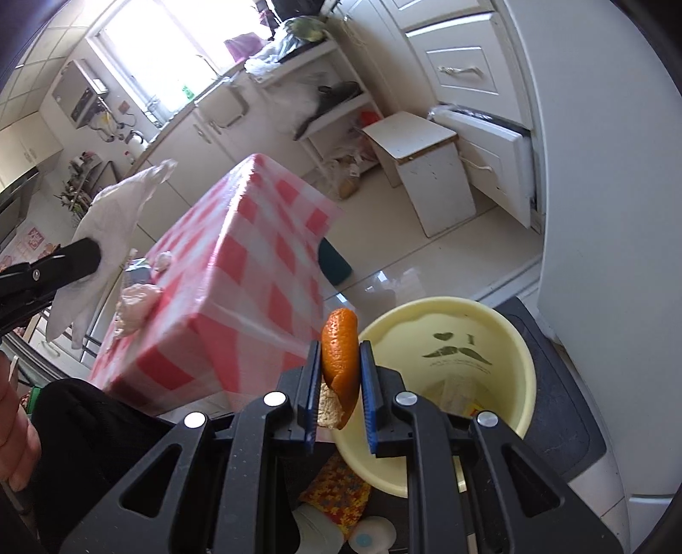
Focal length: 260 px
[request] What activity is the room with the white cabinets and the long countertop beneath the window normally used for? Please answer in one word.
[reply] Cooking
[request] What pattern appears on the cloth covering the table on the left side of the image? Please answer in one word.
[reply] Checkered
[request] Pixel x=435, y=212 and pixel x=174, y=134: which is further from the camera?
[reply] pixel x=174, y=134
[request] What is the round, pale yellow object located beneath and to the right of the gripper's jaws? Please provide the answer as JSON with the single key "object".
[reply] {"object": "basin"}
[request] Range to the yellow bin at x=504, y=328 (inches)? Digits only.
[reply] 9
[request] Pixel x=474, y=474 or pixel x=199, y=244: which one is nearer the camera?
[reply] pixel x=474, y=474
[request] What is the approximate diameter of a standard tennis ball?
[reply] About 6.7 centimetres
